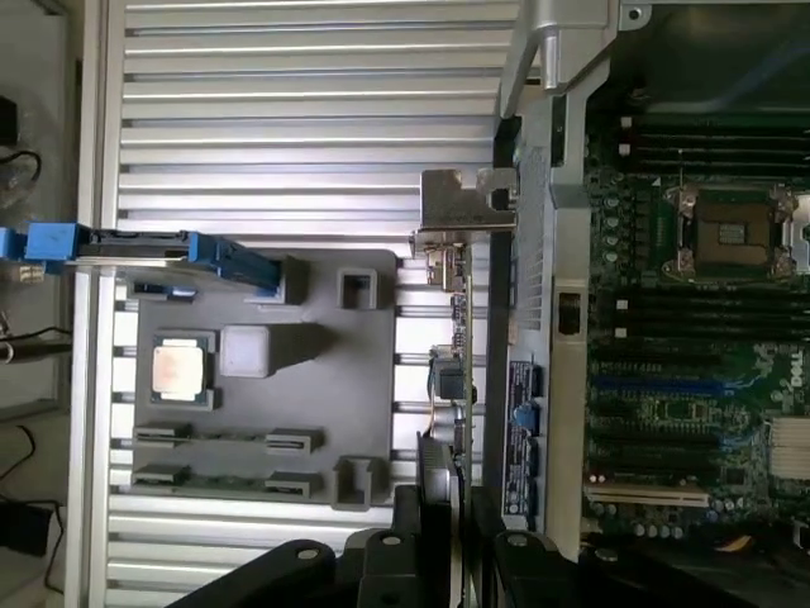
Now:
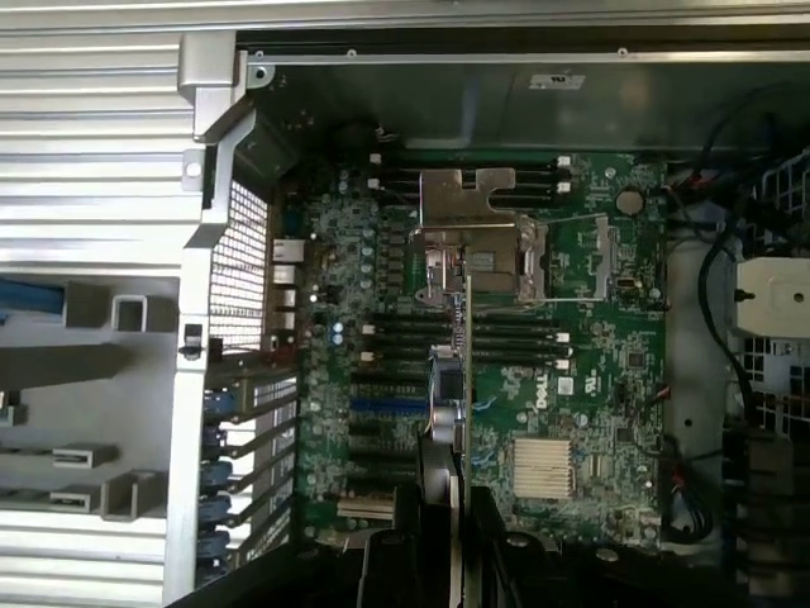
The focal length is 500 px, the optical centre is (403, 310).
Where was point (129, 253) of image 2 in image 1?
[328, 225]
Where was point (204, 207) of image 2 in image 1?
[553, 165]
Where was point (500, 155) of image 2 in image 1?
[752, 120]
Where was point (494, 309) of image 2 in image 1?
[745, 283]
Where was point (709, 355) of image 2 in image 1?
out of view
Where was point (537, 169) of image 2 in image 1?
[793, 134]
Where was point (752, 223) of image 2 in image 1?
out of view
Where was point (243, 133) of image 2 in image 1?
[596, 84]
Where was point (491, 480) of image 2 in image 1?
[743, 462]
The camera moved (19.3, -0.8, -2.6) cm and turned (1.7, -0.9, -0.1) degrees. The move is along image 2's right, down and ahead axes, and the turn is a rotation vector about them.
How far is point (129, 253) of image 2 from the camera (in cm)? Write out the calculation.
Same point in image 1: (328, 225)
Lens distortion: small
Without the rotation = (328, 225) rotated by (-1.7, 0.9, 0.1) degrees = (336, 240)
Disparity in x = 336 - 129 = 207 px
Pixels from centre = 336 - 403 = -67 px
Depth = (focal length × move right - pixels from centre × move ahead) / disparity = (500 × 19.3 - (-67) × (-2.6)) / 207 = (9650 - 174.2) / 207 = 9475.8 / 207 = 45.8 cm
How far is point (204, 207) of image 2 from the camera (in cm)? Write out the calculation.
Same point in image 1: (553, 165)
Lens distortion: small
Without the rotation = (553, 165) rotated by (-1.7, 0.9, 0.1) degrees = (561, 181)
Disparity in x = 561 - 204 = 357 px
Pixels from centre = 561 - 403 = 158 px
Depth = (focal length × move right - pixels from centre × move ahead) / disparity = (500 × 19.3 - 158 × (-2.6)) / 357 = (9650 - (-410.8)) / 357 = 10060.8 / 357 = 28.2 cm
